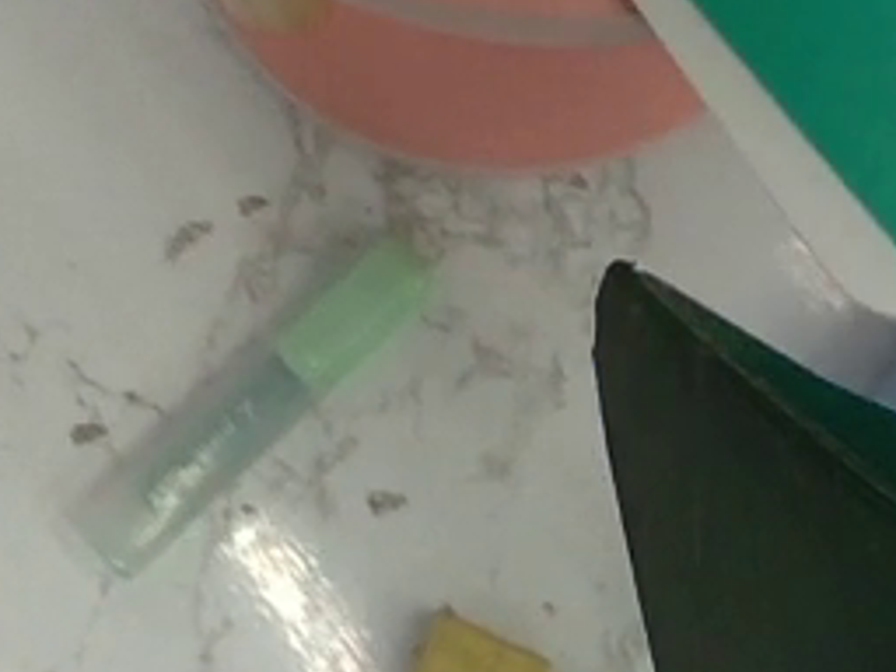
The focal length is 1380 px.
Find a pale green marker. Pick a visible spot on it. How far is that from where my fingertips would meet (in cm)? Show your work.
Where the fingertips would meet: pixel (231, 306), depth ≈ 14.9 cm
Pale green marker: pixel (239, 411), depth ≈ 38.1 cm
Forward = object depth - fingertip depth = 38.1 - 14.9 = 23.2 cm
Right of the fingertips ≈ 0.0 cm
Down from the fingertips ≈ 5.8 cm
Distance = sqrt(forward^2 + right^2 + down^2) = sqrt(23.2^2 + 0.0^2 + 5.8^2) = 23.9 cm
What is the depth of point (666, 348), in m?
0.122
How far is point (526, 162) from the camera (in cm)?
36.4
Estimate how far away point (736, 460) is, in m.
0.105
